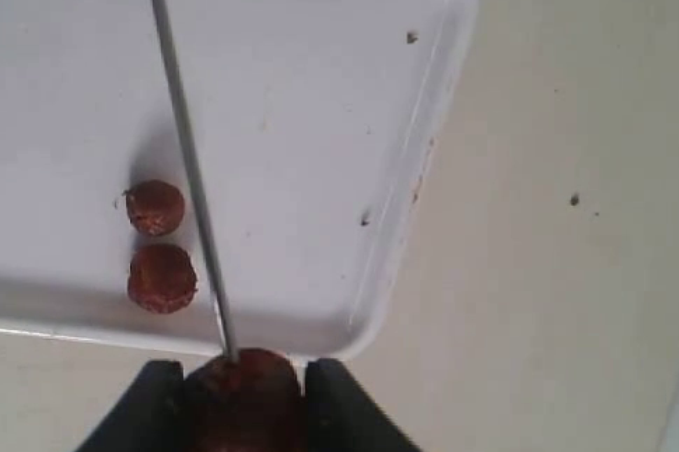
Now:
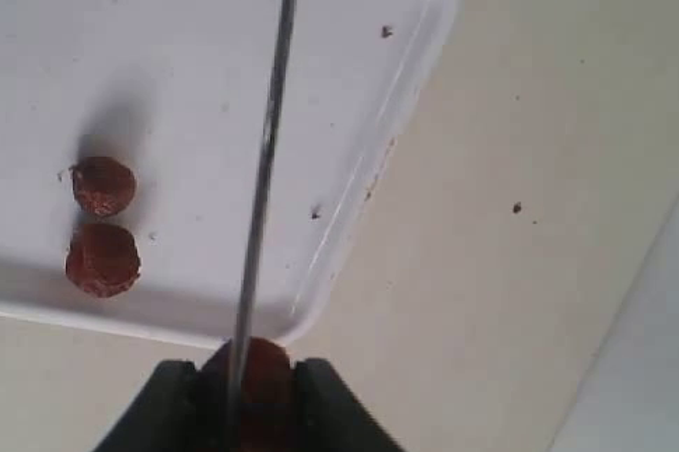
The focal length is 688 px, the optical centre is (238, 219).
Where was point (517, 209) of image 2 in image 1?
[574, 201]
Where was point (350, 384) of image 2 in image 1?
[423, 396]
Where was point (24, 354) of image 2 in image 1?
[96, 379]
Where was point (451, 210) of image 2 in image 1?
[503, 207]
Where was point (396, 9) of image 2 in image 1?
[417, 14]
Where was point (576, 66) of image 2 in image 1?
[610, 51]
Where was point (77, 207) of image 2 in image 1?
[133, 230]
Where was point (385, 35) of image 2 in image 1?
[410, 41]
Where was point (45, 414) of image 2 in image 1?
hidden
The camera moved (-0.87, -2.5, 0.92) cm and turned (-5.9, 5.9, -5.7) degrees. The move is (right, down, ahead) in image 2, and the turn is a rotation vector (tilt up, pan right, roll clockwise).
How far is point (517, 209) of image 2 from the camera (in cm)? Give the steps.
In image 1: (574, 201)
Lens distortion: small
Corrected for the turn = (574, 201) rotated by (5.9, -5.9, 5.7) degrees = (495, 161)
Parallax in y = 161 − 209 = -48 px
Pixels from centre = 161 − 219 = -58 px
Depth = (focal length × move down − pixels from centre × move ahead) / parallax = (688 × (-2.5) − (-58) × 0.92) / (-48) = (-1720 − (-53.36)) / (-48) = -1666.64 / (-48) = 34.7 cm
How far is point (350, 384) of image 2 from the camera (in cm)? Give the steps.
In image 1: (423, 396)
Lens distortion: small
Corrected for the turn = (423, 396) rotated by (5.9, -5.9, 5.7) degrees = (332, 333)
Parallax in y = 333 − 384 = -51 px
Pixels from centre = 333 − 219 = 114 px
Depth = (focal length × move down − pixels from centre × move ahead) / parallax = (688 × (-2.5) − 114 × 0.92) / (-51) = (-1720 − 104.88) / (-51) = -1824.88 / (-51) = 35.8 cm
